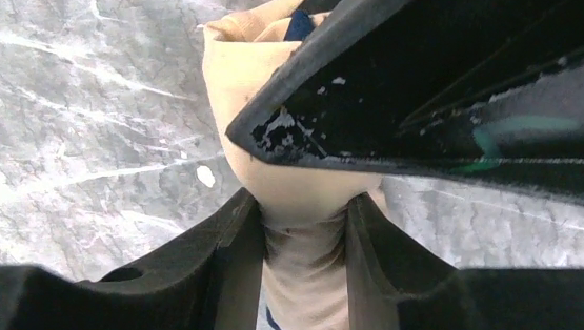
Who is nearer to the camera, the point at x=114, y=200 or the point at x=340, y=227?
The point at x=340, y=227.
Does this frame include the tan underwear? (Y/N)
Y.
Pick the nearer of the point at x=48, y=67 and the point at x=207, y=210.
The point at x=48, y=67.
